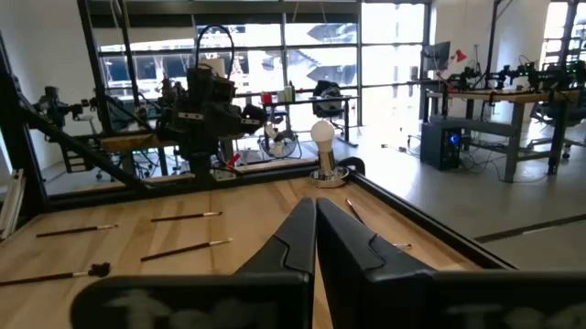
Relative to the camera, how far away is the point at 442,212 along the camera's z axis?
7.695ft

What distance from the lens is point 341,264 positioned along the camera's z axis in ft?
0.242

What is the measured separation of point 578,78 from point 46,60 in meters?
5.540

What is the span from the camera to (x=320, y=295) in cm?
36.0

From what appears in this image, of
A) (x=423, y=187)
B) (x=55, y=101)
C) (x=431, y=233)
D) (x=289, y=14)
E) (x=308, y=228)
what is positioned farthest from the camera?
(x=289, y=14)

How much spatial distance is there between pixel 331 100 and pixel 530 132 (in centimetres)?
249.7

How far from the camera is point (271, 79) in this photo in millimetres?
4669

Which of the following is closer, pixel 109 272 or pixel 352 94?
pixel 109 272

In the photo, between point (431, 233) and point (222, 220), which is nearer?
point (431, 233)

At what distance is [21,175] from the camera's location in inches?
24.41

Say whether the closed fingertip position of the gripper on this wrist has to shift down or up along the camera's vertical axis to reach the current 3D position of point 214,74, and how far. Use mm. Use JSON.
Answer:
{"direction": "up", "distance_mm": 199}

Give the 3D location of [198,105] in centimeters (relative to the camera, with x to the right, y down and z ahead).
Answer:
(-18.7, -11.4, 59.9)

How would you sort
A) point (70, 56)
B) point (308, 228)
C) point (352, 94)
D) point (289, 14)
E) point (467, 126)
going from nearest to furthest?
point (308, 228) → point (467, 126) → point (70, 56) → point (289, 14) → point (352, 94)

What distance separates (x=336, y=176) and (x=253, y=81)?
4.162 m

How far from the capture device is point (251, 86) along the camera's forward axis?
4629 millimetres

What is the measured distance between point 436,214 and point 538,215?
715 mm

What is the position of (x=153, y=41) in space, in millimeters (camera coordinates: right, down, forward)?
(-1927, -1685, 4137)

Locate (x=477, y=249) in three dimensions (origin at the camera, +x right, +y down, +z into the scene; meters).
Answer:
(0.259, 0.121, 0.410)

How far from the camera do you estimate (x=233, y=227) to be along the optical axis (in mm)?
549

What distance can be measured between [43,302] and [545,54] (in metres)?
4.253

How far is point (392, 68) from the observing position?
16.078 ft

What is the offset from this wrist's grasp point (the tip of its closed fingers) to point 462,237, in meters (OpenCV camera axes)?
(0.248, 0.095, 0.335)

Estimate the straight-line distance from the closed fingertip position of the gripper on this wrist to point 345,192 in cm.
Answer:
58.5

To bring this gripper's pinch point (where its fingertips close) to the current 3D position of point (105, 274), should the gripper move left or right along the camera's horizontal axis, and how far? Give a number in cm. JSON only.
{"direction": "left", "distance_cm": 27.8}

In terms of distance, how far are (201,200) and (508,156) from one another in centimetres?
323.6

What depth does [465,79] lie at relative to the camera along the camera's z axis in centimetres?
340.0

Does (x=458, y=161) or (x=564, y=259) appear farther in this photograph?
(x=458, y=161)
